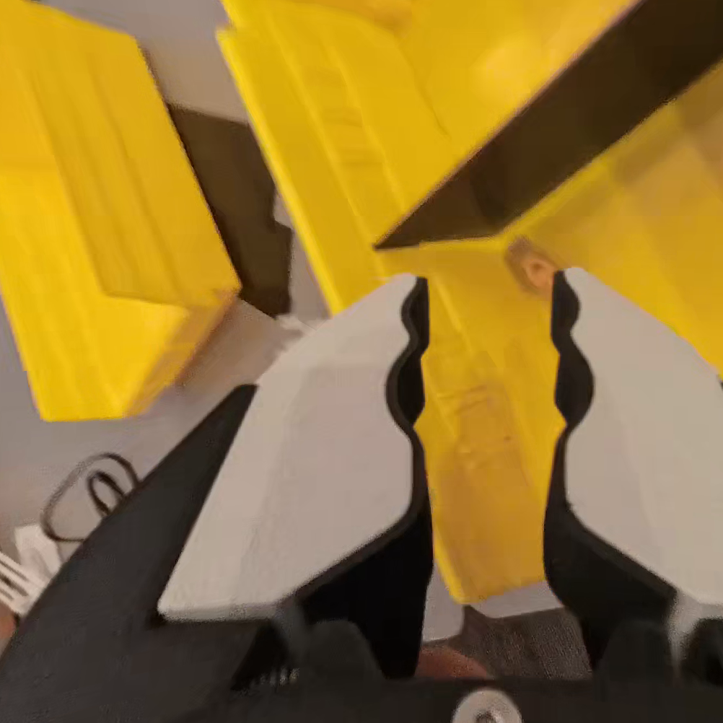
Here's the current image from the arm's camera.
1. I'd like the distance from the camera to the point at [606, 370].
about 8.9 centimeters
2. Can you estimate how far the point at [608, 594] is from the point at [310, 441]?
about 4.4 centimeters
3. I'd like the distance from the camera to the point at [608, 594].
about 6.5 centimeters
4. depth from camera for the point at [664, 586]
about 5.9 centimeters
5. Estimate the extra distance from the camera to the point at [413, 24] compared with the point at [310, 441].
about 21.1 centimeters
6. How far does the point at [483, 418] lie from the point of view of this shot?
about 23.2 centimeters
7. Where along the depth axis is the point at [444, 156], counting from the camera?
about 28.7 centimeters
